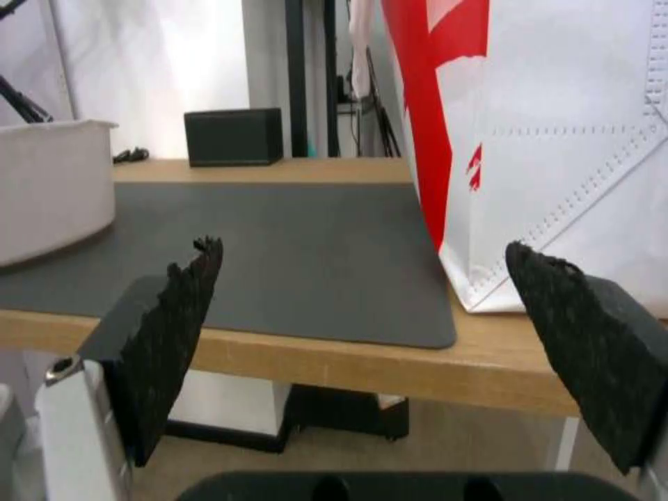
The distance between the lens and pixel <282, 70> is 107.7 cm.
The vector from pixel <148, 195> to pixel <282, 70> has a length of 62.2 cm.
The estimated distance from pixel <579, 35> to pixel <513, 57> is 3.5 cm.
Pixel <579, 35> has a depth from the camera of 19.2 cm.
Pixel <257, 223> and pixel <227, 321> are 19.4 cm apart.
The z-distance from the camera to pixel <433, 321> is 22.4 cm.
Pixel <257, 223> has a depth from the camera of 42.3 cm.
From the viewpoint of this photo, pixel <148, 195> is 59.2 cm away.
